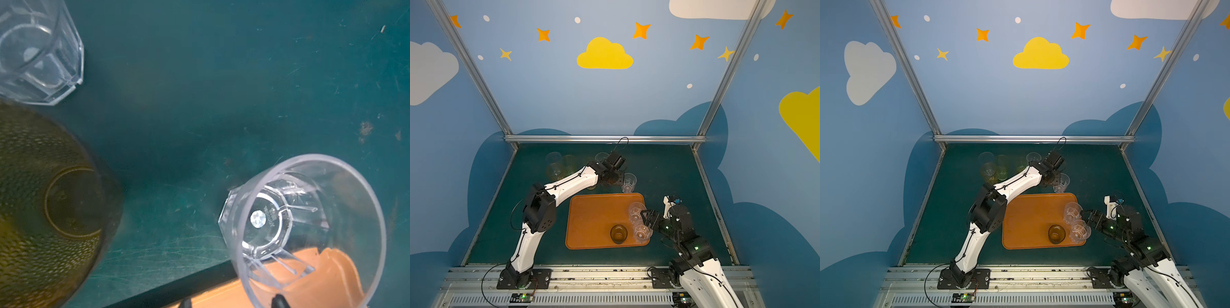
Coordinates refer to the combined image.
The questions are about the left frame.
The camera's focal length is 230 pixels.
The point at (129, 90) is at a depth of 19.3cm.
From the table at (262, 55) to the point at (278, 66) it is 1.8cm.
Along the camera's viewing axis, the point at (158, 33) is 20.2cm out.
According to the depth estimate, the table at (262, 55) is 21.2cm from the camera.
